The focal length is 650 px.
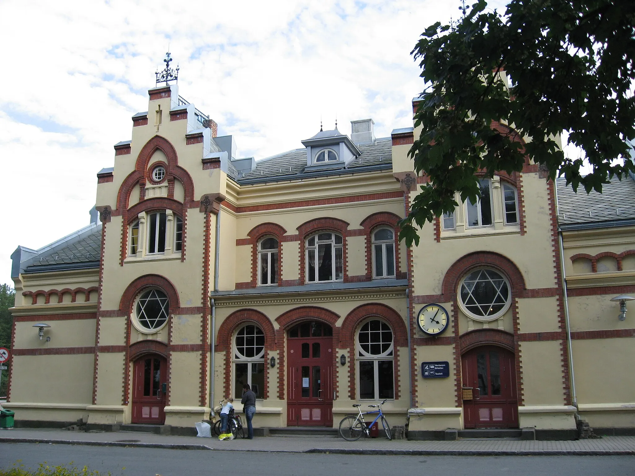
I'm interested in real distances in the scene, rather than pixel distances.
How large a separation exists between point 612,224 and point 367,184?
7772mm

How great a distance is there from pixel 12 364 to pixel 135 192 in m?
8.46

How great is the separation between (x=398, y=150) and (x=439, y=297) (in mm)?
4904

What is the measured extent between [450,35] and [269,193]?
1545cm

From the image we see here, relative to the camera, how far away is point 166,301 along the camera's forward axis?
2277 cm

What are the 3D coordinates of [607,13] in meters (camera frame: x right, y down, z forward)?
(3.34, -2.59, 7.48)

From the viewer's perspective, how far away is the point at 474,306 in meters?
19.2

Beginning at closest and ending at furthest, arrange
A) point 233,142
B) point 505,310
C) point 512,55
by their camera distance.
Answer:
1. point 512,55
2. point 505,310
3. point 233,142

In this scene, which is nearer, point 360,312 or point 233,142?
point 360,312

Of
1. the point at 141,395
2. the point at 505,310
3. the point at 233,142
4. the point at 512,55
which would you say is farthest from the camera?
the point at 233,142

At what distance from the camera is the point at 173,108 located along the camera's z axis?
79.1 ft

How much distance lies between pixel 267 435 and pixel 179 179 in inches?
370

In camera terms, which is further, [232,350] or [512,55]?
[232,350]

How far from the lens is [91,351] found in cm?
2394

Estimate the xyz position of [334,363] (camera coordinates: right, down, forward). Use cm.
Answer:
(54, 396, 2058)

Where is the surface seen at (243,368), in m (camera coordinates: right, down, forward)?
(-2.47, 4.36, 21.77)

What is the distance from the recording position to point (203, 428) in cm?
2030

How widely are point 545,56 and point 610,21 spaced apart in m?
0.96

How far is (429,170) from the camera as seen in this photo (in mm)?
8695

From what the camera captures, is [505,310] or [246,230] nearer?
[505,310]

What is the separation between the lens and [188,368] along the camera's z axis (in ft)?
70.7

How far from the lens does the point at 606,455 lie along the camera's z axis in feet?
47.2

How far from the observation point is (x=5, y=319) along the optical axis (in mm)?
68438
